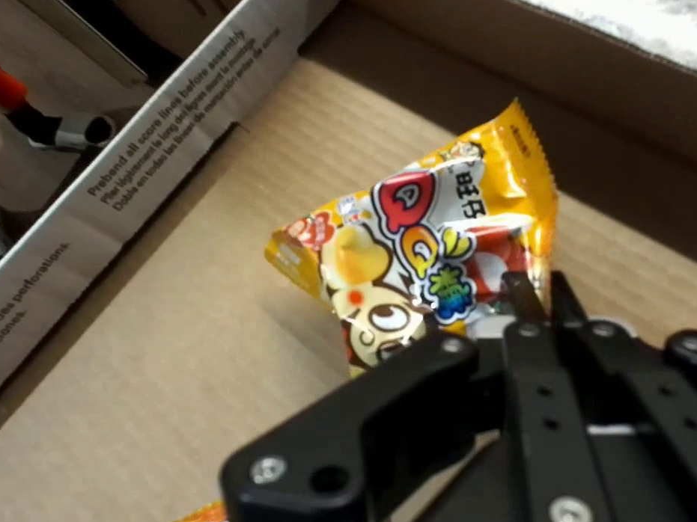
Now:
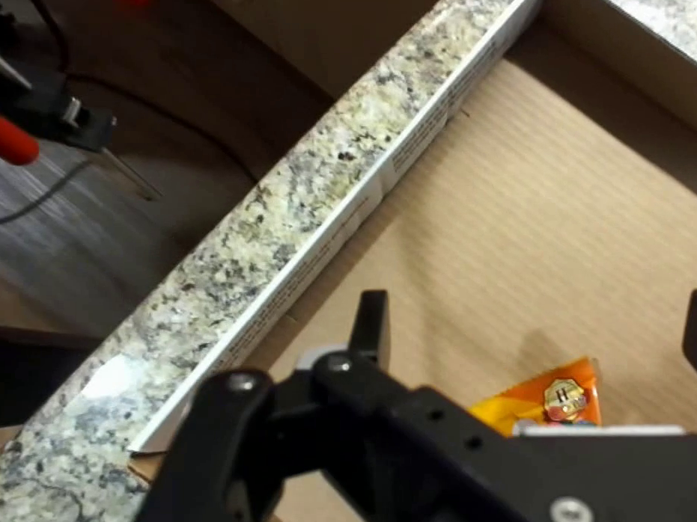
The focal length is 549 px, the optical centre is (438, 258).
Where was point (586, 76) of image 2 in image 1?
[396, 53]
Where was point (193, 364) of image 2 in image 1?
out of view
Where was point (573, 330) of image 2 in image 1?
hidden
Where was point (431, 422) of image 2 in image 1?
on the gripper
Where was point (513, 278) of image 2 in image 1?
[276, 333]
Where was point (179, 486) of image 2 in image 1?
on the gripper
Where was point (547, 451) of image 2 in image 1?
on the gripper
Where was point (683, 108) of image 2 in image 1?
[518, 60]
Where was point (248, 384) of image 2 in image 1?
on the gripper
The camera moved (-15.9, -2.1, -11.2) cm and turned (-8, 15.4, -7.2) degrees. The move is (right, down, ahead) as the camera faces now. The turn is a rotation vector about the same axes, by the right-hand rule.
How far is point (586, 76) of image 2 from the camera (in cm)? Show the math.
Same point in image 1: (396, 53)
Lens distortion: small
Corrected for the turn = (396, 53) rotated by (8, -15.4, 7.2) degrees = (268, -69)
Disparity in x = 268 - 586 = -318 px
Pixels from centre = 268 - 438 = -170 px
Depth = (focal length * move right - pixels from centre * move ahead) / disparity = (549 * (-15.9) - (-170) * (-11.2)) / (-318) = (-8729.1 - 1904) / (-318) = -10633.1 / (-318) = 33.4 cm
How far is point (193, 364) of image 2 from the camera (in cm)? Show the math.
Same point in image 1: out of view, so can't triangulate
Estimated depth ~ 27.8 cm
